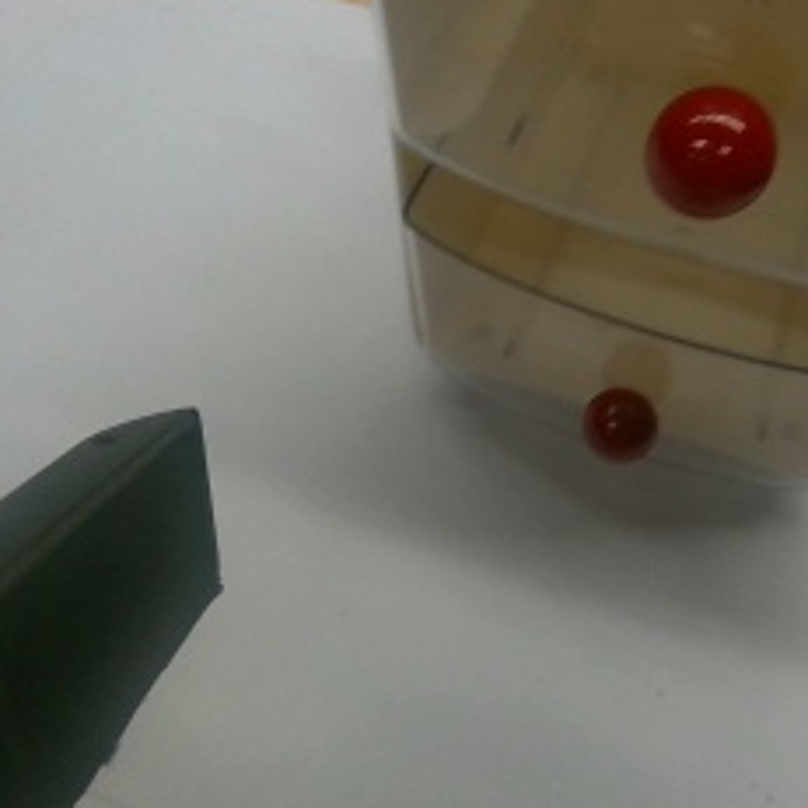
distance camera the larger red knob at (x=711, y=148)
3.9 inches
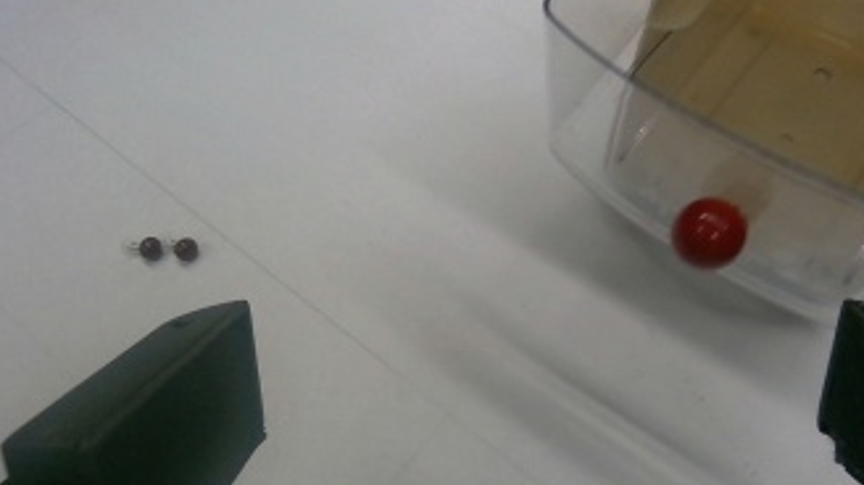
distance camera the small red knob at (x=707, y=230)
5.3 inches
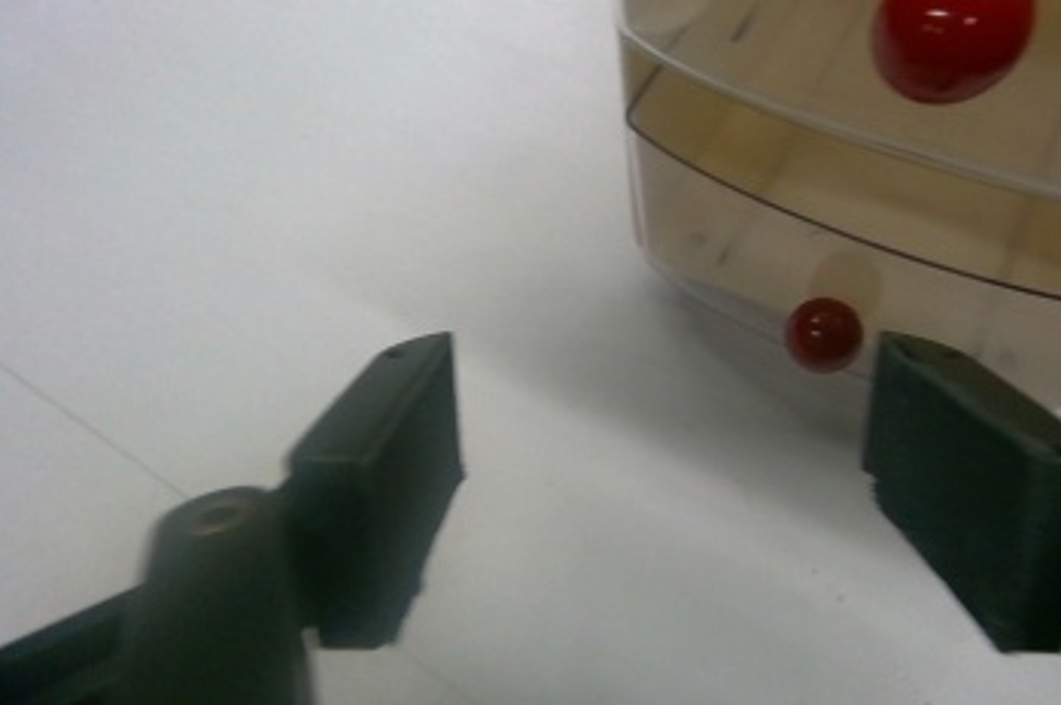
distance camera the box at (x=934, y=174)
8.4 inches
